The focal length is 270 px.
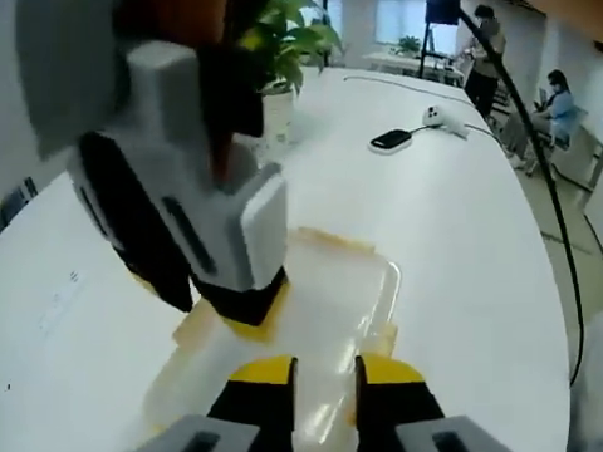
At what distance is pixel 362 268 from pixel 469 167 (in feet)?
1.122

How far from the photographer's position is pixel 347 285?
0.813 ft

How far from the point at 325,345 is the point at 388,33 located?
4698 millimetres

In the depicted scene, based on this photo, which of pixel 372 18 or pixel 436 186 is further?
pixel 372 18

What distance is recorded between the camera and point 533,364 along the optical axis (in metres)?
0.150

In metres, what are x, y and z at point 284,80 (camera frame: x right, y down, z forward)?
(-0.036, -0.259, 0.425)

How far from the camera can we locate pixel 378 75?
4.098 feet

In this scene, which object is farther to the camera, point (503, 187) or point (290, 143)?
point (290, 143)

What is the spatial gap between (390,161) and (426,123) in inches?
10.40

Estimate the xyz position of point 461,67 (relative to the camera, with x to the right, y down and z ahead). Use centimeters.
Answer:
(150.7, -158.0, 188.9)

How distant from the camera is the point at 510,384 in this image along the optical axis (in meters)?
0.144

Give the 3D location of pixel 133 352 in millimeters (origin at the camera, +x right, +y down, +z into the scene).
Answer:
(-166, 118, 197)

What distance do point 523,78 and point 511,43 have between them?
52.1 cm

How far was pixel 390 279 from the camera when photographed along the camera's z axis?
250 mm

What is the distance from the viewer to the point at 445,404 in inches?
5.85

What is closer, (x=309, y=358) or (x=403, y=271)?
(x=309, y=358)

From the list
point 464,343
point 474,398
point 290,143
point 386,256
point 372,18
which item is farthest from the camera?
point 372,18

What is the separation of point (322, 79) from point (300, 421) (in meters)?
1.254

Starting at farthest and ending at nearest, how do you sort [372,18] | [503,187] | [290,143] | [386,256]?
[372,18], [290,143], [503,187], [386,256]

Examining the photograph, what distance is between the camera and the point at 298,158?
45.6 centimetres

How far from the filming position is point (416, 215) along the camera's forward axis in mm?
325

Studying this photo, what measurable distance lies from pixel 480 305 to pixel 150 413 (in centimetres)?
32.4

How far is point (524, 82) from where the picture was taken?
214.5cm
